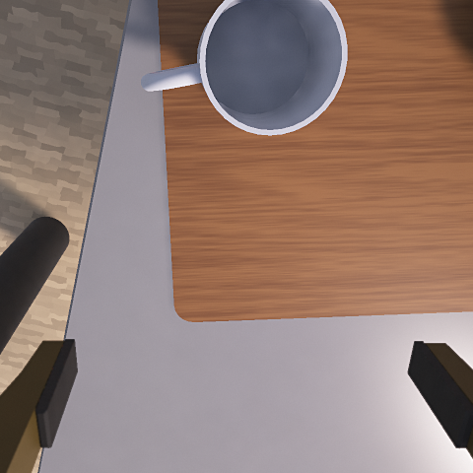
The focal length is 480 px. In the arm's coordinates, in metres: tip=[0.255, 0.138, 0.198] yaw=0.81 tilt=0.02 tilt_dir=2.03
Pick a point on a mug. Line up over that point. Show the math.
Mug: at (266, 63)
Going straight down, the gripper lands at: (202, 132)
Gap right in the picture ~ 0.043 m
Gap up in the picture ~ 0.049 m
Picture right, in the arm's axes = (cos(yaw), sin(yaw)) = (cos(0.81), sin(0.81)) = (0.689, 0.724)
Picture up, in the arm's axes = (-sin(yaw), cos(yaw)) = (-0.724, 0.689)
Move = gap right * picture right + gap up * picture up = 0.043 * (0.689, 0.724) + 0.049 * (-0.724, 0.689) = (-0.006, 0.065) m
Target = tip + move = (0.255, 0.138) + (-0.006, 0.065) = (0.249, 0.203) m
Length of the move = sqrt((-0.006)**2 + 0.065**2) = 0.065 m
Lined up before moving (within 0.02 m)? 0.065 >= 0.02, so no
